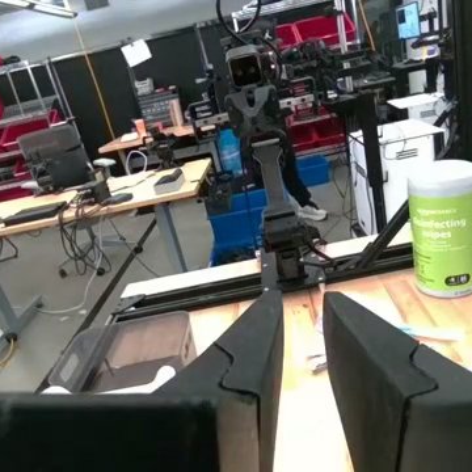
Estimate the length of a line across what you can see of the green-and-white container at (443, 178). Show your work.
Actual span ≈ 22.3 cm
Edge pixels: (442, 161), (444, 296)
Span in pixels = sqrt((444 - 442)^2 + (296 - 161)^2) = 135 px
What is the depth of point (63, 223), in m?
2.061
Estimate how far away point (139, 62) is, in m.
4.565
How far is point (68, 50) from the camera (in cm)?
471.2
